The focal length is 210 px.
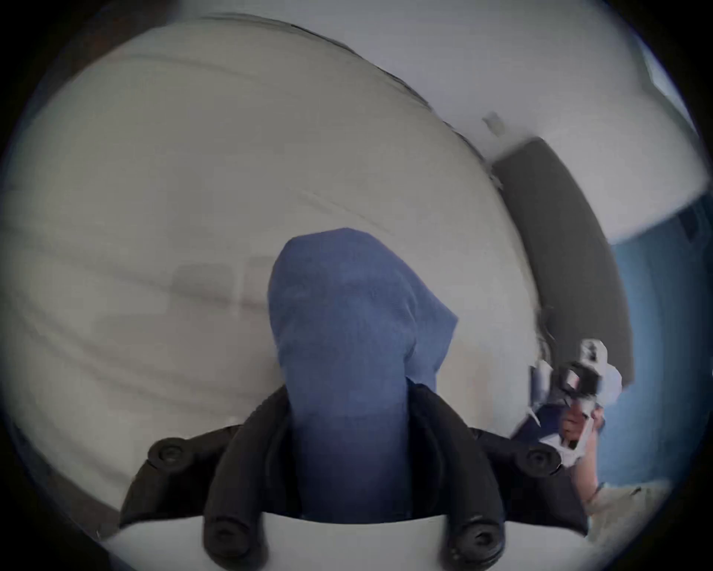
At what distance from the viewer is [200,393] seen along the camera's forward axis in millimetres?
113

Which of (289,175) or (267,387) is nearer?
(267,387)

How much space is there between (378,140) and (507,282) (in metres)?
0.506

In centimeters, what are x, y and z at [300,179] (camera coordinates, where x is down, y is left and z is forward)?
(-12.0, 6.3, 21.2)

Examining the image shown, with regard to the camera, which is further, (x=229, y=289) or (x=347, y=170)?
(x=347, y=170)

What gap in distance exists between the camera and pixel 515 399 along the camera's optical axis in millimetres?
392

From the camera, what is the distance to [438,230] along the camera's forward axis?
1.133ft

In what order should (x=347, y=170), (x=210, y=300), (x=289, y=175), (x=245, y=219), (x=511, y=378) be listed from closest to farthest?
(x=210, y=300) → (x=245, y=219) → (x=289, y=175) → (x=347, y=170) → (x=511, y=378)

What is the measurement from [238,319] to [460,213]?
484 millimetres

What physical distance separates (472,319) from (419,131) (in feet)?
1.748

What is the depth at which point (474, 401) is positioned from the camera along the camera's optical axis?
28.2 centimetres

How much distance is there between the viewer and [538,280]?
2.749ft

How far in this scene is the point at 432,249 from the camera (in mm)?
314

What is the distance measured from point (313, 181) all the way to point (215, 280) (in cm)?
15.4

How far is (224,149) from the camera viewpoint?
0.547 ft

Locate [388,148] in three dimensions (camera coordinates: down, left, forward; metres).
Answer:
(-0.262, -0.061, 0.344)

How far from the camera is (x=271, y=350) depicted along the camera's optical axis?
15.3 cm

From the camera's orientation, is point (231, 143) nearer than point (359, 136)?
Yes

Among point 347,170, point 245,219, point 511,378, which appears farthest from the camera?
point 511,378

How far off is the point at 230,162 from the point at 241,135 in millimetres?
50

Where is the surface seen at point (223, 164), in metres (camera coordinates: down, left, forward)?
(-0.124, 0.136, 0.165)

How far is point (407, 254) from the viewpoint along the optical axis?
27.4cm

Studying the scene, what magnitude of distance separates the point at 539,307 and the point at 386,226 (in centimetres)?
97.3
